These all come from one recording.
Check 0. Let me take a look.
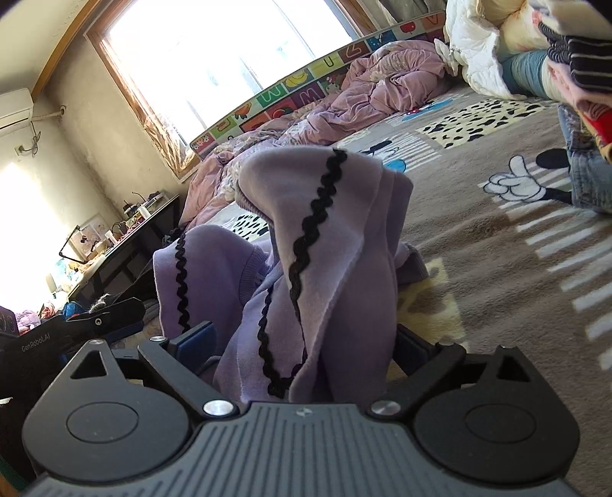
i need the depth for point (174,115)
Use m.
about 1.60 metres
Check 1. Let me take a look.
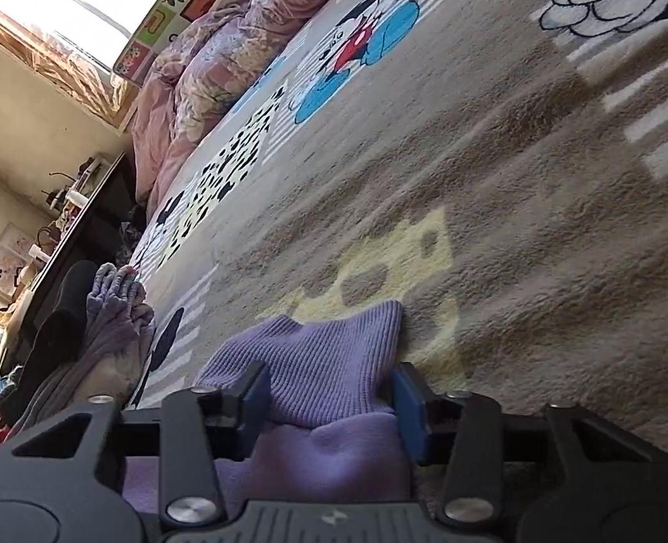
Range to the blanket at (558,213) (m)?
about 0.15 metres
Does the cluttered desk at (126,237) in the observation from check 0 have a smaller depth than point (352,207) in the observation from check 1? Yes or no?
no
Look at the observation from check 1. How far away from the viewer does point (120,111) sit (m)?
about 1.71 metres
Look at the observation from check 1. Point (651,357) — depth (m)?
about 0.10 metres
